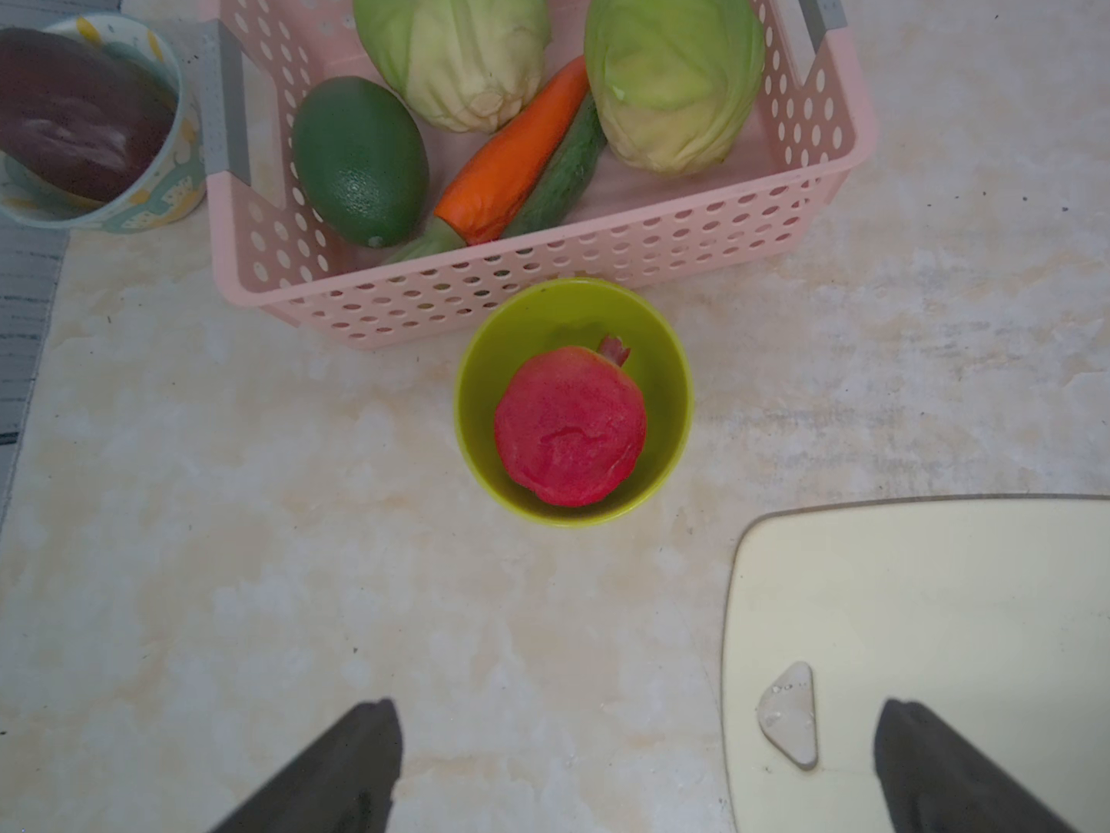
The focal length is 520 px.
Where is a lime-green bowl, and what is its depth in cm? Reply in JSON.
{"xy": [566, 312], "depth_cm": 25.9}
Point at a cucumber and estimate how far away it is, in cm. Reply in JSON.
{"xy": [566, 177], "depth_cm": 28.8}
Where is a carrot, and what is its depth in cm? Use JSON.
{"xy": [484, 197], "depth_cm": 27.6}
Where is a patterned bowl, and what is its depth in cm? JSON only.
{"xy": [167, 194], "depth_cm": 28.1}
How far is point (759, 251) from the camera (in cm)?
28.6
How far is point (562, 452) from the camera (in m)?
0.214
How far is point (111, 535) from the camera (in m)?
0.282
